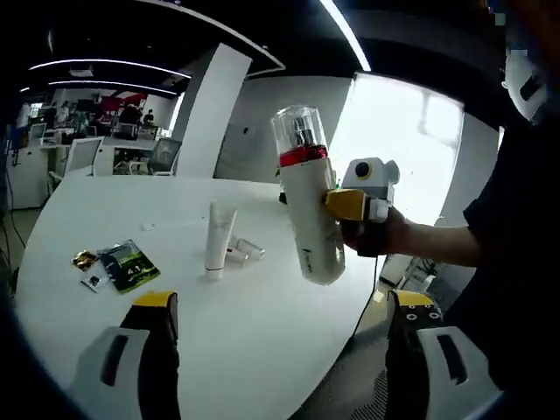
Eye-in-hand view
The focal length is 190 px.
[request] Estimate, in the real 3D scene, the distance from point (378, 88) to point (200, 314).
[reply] I'd say 3.02 m.
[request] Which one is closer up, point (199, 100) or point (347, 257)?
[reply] It's point (347, 257).
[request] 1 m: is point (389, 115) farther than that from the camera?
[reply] yes
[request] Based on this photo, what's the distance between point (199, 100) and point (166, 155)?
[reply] 1.15 m or so.
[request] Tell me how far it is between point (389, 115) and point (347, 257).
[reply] Looks like 2.29 m.
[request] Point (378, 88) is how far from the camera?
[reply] About 2.00 m.
